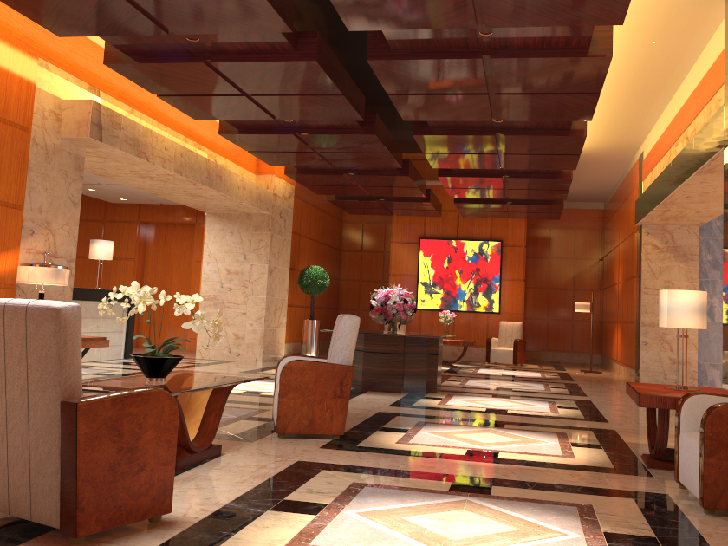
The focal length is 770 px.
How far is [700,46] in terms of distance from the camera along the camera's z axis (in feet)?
27.9

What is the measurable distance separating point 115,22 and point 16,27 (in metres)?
1.92

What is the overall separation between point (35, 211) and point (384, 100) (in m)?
5.36

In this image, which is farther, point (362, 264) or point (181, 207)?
point (362, 264)

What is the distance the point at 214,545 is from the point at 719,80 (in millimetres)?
6955

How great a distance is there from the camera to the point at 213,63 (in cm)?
729

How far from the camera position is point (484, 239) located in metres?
18.2

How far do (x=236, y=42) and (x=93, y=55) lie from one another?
2.88 m

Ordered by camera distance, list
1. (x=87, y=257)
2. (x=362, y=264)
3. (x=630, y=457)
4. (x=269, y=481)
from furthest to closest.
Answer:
(x=362, y=264), (x=87, y=257), (x=630, y=457), (x=269, y=481)

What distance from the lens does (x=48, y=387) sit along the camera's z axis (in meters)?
3.14

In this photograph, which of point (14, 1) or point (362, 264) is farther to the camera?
point (362, 264)

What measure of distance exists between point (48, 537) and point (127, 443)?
48 cm

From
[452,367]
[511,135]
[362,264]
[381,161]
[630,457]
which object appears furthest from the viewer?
[362,264]

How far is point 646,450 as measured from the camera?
20.4ft

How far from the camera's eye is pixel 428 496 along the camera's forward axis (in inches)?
168

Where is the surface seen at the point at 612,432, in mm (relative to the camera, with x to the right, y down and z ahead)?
(2293, 1474, 7125)

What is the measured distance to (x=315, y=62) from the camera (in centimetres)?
709

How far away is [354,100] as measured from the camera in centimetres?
865

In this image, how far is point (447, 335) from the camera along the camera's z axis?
396 inches

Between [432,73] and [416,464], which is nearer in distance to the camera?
[416,464]

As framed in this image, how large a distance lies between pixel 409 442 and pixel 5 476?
131 inches

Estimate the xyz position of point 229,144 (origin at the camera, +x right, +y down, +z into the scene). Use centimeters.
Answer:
(-231, -221, 1311)

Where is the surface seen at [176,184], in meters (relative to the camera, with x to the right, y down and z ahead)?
(-2.77, -1.31, 11.33)
